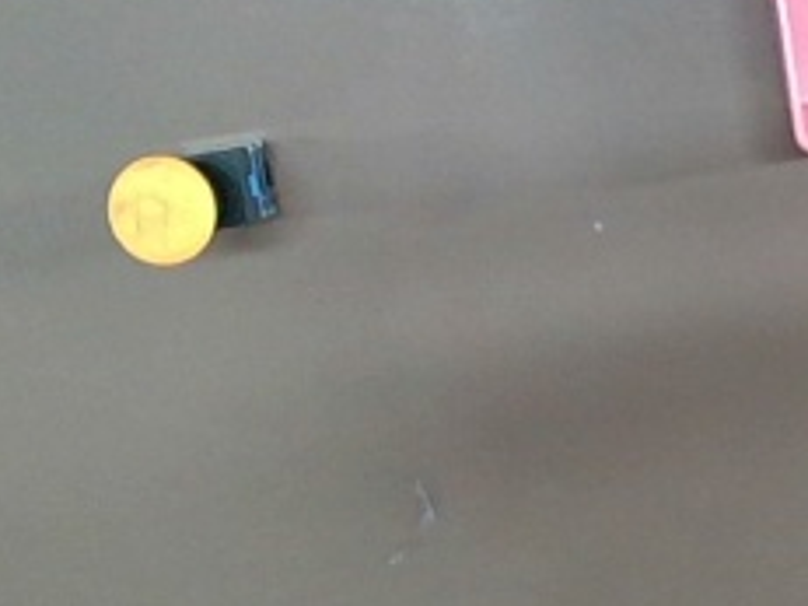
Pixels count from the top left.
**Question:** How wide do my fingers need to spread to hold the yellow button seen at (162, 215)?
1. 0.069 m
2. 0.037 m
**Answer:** 2.

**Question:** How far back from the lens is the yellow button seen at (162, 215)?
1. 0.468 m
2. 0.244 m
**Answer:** 1.

